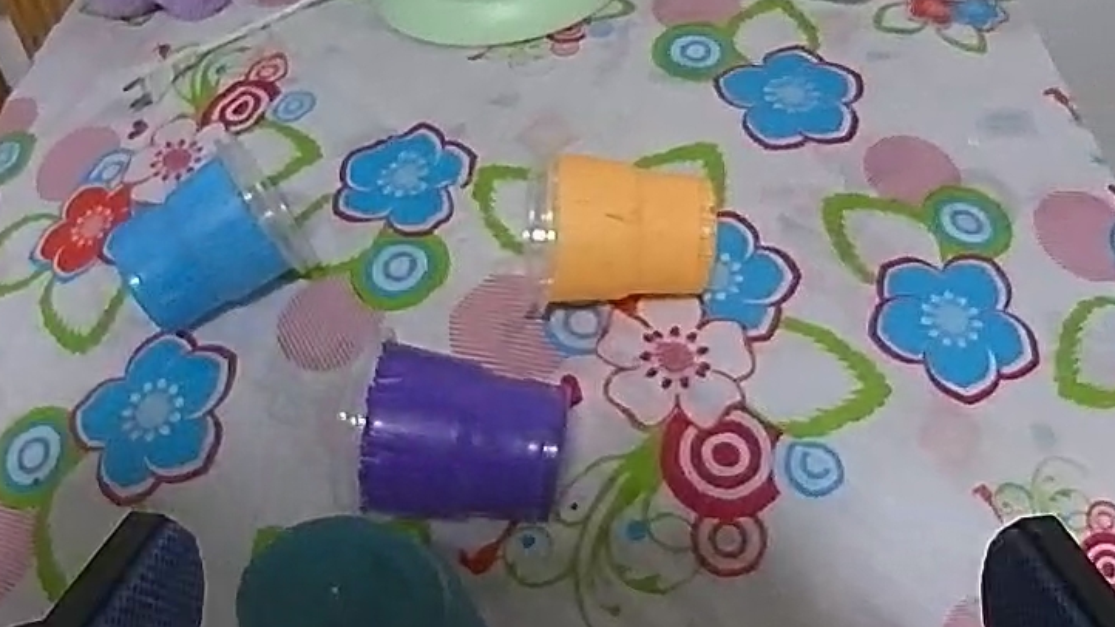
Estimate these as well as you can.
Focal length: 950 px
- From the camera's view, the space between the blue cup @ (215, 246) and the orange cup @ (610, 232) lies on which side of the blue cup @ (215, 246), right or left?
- right
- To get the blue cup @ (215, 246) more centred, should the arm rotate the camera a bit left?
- yes
